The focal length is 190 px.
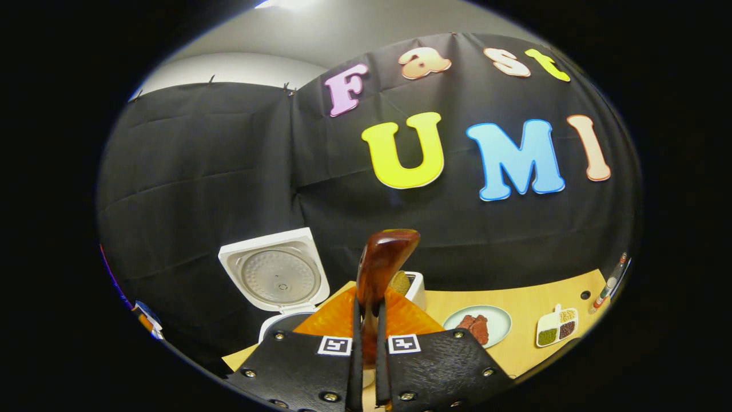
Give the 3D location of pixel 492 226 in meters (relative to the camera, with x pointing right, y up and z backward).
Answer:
(0.437, -0.067, -0.534)

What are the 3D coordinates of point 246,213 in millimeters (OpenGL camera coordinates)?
(-685, -25, -886)

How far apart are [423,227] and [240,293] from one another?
45.14 inches

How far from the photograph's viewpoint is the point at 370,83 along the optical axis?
2.236 feet

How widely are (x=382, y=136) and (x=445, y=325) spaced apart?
0.782 m

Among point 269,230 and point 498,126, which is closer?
point 498,126

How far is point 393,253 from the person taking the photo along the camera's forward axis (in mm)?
84

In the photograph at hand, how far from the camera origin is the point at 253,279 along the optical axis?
0.339 meters

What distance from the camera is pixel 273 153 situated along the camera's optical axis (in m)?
1.001

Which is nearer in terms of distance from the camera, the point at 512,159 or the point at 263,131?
the point at 512,159

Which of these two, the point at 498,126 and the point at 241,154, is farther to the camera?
the point at 241,154

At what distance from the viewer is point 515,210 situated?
0.477 m

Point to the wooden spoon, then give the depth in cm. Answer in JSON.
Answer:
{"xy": [380, 269], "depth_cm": 8.9}

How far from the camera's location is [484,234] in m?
0.554

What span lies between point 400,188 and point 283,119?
3.186ft

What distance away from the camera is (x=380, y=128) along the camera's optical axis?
695 millimetres

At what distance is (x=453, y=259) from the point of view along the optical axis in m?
0.627

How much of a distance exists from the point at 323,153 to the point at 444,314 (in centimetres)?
94.0
